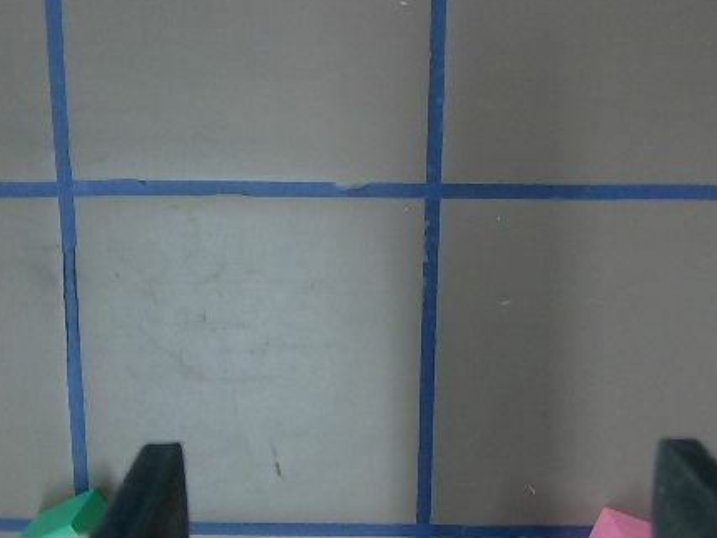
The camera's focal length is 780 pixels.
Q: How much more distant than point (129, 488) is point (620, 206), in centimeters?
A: 37.7 centimeters
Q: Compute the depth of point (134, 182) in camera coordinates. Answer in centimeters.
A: 50.2 centimeters
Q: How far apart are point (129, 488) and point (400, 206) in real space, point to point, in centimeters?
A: 39.1 centimeters
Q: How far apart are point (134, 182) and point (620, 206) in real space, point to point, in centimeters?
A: 31.2 centimeters
